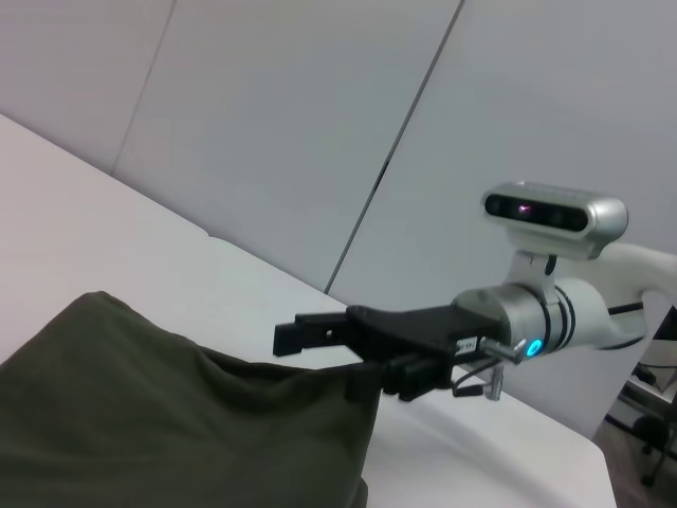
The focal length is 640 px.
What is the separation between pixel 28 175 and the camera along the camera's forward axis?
797mm

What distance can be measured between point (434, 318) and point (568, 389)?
45.5 cm

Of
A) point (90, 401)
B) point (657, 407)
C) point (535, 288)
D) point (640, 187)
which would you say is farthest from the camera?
point (657, 407)

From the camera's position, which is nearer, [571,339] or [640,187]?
[571,339]

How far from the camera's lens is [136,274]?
2.167 ft

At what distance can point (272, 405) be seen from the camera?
1.544ft

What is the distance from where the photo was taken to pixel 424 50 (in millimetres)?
814

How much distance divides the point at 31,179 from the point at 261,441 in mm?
519

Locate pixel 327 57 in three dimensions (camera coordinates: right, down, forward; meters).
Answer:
(-0.005, -0.264, 0.850)

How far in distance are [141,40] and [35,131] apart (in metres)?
0.225

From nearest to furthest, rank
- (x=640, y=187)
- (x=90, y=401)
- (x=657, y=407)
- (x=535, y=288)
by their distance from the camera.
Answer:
(x=90, y=401), (x=535, y=288), (x=640, y=187), (x=657, y=407)

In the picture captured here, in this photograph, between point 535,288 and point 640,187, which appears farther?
point 640,187

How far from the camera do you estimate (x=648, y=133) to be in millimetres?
756

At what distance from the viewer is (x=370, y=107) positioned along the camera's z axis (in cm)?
84.2

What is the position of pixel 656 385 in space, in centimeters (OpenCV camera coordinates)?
(171.2, 67.1, 342.8)

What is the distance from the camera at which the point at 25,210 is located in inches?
27.20

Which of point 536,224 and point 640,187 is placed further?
point 640,187

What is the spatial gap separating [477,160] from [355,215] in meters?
0.173

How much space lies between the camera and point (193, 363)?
486 mm

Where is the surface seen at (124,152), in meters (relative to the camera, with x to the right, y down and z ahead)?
(-0.304, -0.155, 0.952)

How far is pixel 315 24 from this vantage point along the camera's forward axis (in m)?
0.848

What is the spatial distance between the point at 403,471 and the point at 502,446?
0.185 m

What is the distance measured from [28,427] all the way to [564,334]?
365 millimetres
